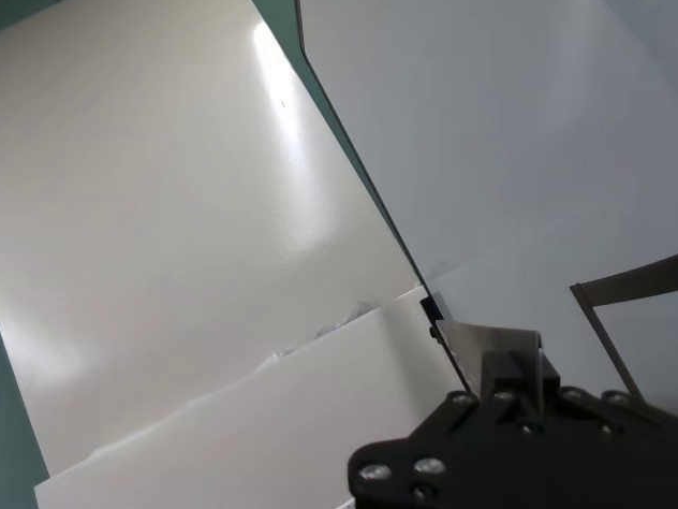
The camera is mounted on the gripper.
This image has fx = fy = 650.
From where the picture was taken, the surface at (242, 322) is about 138 cm away.
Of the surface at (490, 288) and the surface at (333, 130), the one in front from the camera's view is the surface at (490, 288).
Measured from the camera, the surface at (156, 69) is 165 cm away.
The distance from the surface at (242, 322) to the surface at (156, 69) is 71 cm.
